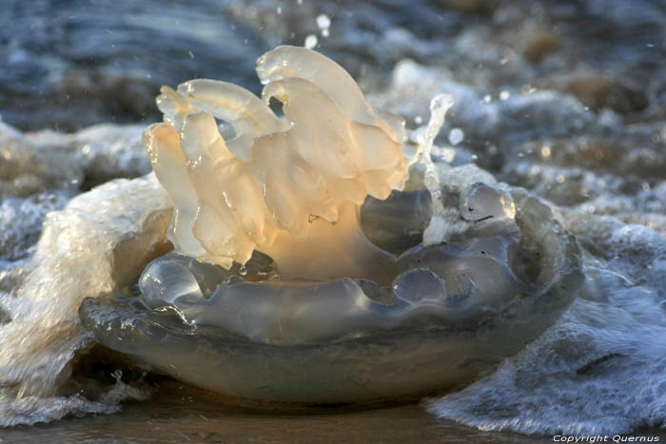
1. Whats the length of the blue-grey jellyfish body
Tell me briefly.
Around 37.0 cm, longest side.
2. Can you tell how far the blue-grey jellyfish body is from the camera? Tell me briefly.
Its depth is about 93.6 cm.
